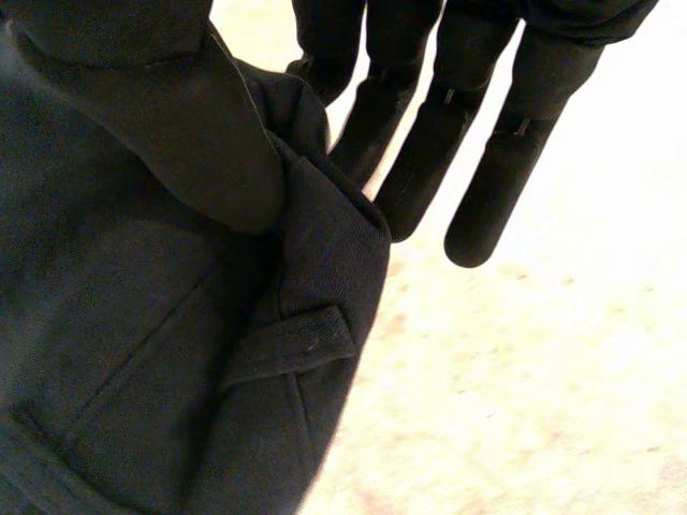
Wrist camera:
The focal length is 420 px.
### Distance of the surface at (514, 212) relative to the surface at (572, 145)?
approximately 5.5 inches

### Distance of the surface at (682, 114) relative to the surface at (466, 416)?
approximately 21.8 inches

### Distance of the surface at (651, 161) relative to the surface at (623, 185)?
approximately 2.1 inches

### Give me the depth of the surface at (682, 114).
approximately 24.7 inches

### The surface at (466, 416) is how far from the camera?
approximately 24.5 inches

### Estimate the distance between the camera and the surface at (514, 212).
approximately 25.7 inches

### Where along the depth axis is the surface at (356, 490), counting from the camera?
approximately 25.0 inches

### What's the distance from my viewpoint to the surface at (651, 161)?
approximately 24.6 inches

